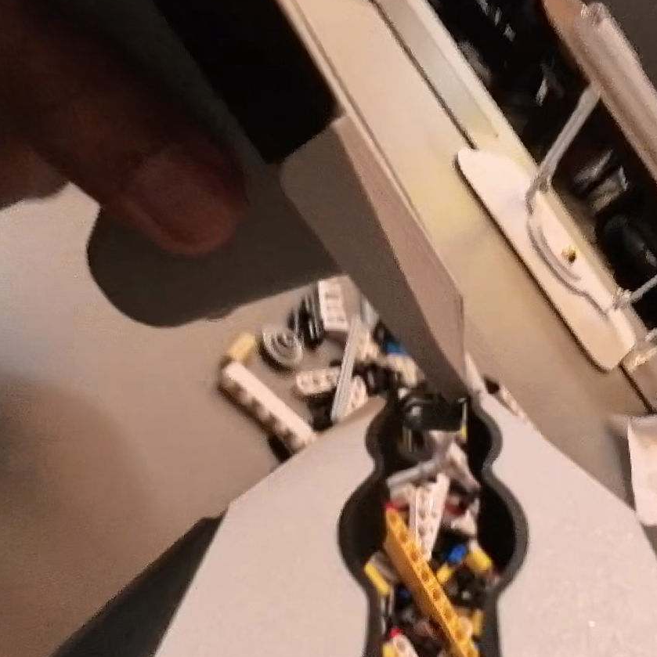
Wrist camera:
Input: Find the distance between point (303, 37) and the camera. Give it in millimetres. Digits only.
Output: 104
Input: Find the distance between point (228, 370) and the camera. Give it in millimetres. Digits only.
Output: 231
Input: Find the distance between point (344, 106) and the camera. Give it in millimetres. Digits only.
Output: 111
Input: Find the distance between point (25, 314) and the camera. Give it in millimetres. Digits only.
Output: 207
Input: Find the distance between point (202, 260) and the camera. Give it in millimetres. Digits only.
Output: 130
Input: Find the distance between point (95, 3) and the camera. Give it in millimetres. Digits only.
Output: 117
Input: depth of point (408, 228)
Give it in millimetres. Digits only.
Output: 122
